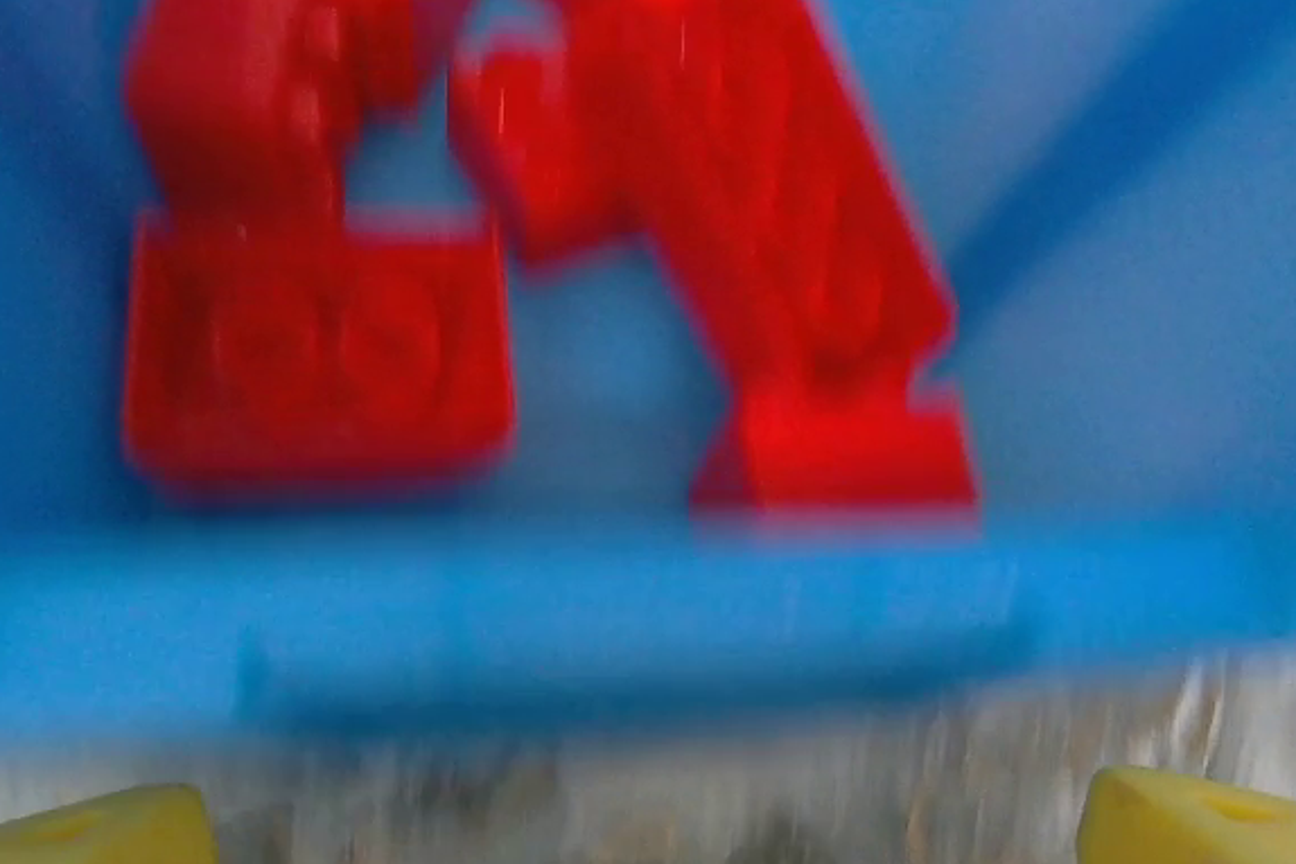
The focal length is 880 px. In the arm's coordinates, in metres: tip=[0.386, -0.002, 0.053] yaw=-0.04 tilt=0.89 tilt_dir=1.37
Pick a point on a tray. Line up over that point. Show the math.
Tray: at (635, 623)
Spot straight below the gripper: (600, 838)
Gap right in the image ~ -0.005 m (as if seen from straight overhead; perspective puts the point's pixel right of the landing spot)
Gap up in the image ~ 0.016 m
Image right, in the arm's axes = (cos(yaw), sin(yaw)) = (cos(-0.04), sin(-0.04)) = (0.999, -0.040)
Image up, in the arm's axes = (-sin(yaw), cos(yaw)) = (0.040, 0.999)
Move = gap right * image right + gap up * image up = -0.005 * (0.999, -0.040) + 0.016 * (0.040, 0.999) = (-0.004, 0.016) m
Goal = tip + move = (0.386, -0.002) + (-0.004, 0.016) = (0.382, 0.014) m
Distance to move = sqrt((-0.004)**2 + 0.016**2) = 0.016 m
Lined up to begin with (within 0.02 m)? 0.016 < 0.02, so yes
